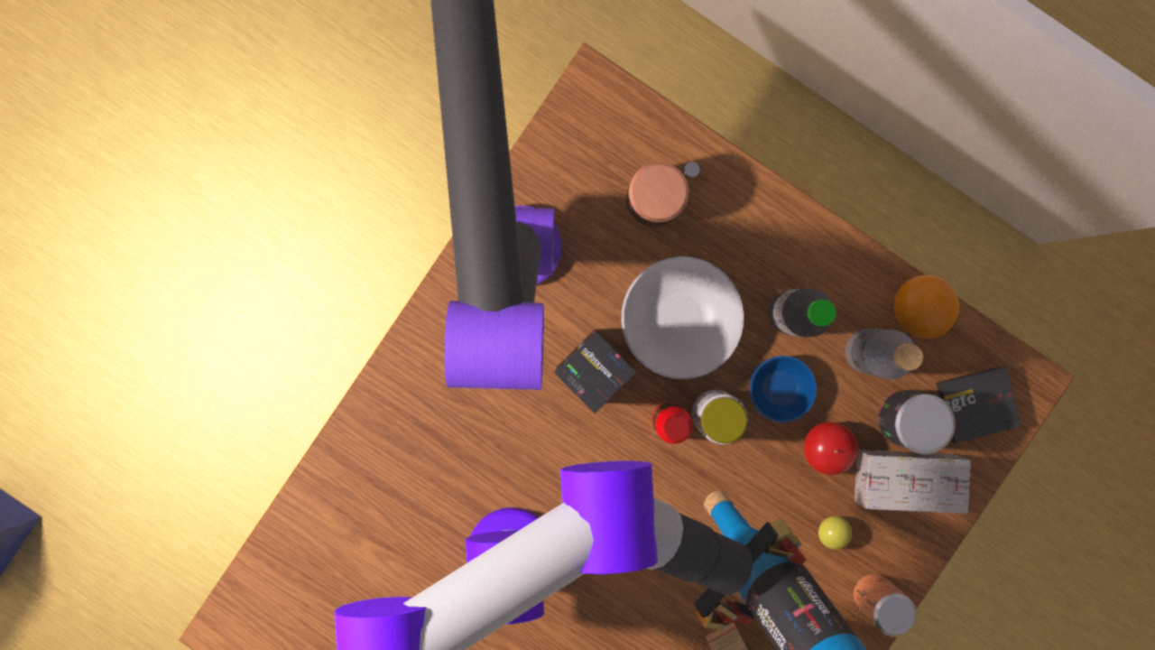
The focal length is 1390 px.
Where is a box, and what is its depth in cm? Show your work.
Location: (595, 371)
Edges: (572, 350), (615, 392)
Size in the image = √((615 - 572)² + (392 - 350)²) = 60 px
Actual size ≈ 7.0 cm
Distance = focal length × actual size / size in the image = 1390 × 7.0 / 60 = 162.2 cm
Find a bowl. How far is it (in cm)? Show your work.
Location: (682, 318)
Edges: (622, 317), (743, 317)
Size in the image = 743 - 622 = 121 px
Actual size ≈ 15.5 cm
Distance = focal length × actual size / size in the image = 1390 × 15.5 / 121 = 178.1 cm
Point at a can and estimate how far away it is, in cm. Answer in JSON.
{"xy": [885, 605], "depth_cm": 169.8}
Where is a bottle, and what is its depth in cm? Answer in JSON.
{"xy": [672, 422], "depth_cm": 169.5}
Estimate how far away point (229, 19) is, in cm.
242.7
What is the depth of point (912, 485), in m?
1.755
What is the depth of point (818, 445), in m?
1.772
